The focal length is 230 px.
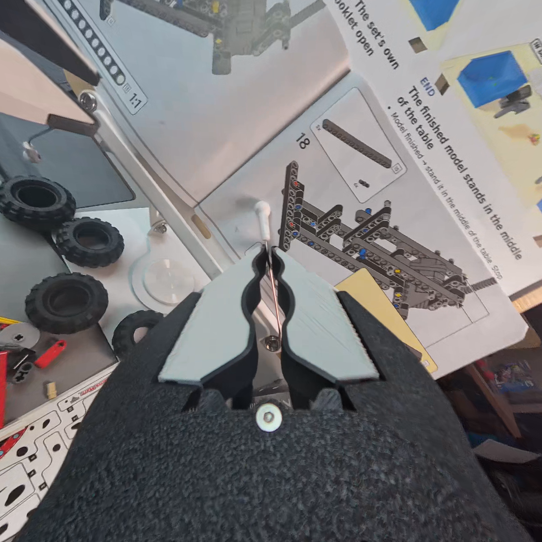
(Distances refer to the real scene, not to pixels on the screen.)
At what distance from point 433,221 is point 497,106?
0.066m

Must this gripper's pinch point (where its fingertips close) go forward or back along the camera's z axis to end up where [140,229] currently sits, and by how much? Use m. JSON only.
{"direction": "forward", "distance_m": 0.148}

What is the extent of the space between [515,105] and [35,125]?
1.469 feet

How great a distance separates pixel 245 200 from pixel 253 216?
11 millimetres

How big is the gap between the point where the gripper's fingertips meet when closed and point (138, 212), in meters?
0.247

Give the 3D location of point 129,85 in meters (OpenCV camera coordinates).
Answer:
(-0.088, -0.115, 0.141)

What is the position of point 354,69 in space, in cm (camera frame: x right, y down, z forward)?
(4.7, -11.4, 12.8)

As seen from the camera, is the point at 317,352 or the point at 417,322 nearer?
the point at 317,352

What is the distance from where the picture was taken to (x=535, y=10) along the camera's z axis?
0.115 meters

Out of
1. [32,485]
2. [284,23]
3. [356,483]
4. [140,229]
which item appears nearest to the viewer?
[356,483]

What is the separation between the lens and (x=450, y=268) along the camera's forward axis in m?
0.140

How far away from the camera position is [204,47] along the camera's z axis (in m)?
0.133

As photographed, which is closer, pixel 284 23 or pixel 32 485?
pixel 284 23

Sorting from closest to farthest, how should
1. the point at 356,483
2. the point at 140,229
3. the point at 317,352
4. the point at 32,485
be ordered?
1. the point at 356,483
2. the point at 317,352
3. the point at 32,485
4. the point at 140,229

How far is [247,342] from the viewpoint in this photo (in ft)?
0.241

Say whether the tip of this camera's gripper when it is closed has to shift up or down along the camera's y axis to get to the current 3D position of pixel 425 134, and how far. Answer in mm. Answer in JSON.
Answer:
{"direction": "up", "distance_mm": 63}

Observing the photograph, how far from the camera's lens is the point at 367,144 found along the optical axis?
5.24 inches

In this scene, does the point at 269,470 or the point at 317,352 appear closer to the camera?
the point at 269,470

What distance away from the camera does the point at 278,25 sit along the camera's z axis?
0.410 feet

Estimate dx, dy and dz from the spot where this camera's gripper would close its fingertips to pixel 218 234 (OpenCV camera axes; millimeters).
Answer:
(-35, -10, 1)

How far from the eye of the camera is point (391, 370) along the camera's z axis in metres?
0.066

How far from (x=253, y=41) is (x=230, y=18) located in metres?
0.019

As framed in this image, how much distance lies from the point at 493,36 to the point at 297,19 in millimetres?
102

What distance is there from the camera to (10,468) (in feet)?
0.526

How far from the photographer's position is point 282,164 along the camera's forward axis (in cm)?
14.1

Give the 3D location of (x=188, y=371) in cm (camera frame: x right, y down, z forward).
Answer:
(-2.4, 2.9, 6.5)

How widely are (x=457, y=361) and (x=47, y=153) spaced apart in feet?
1.478
